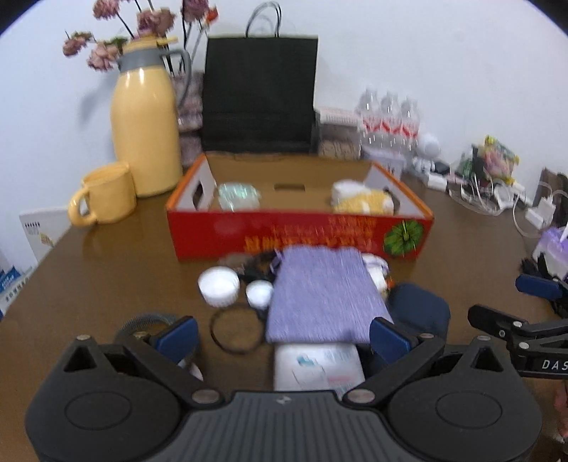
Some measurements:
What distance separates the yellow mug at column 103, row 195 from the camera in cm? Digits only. 34.9
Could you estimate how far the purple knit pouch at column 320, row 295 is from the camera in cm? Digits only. 22.0
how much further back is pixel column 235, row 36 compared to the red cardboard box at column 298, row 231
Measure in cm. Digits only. 13.0
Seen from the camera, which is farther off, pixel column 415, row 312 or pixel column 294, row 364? pixel column 415, row 312
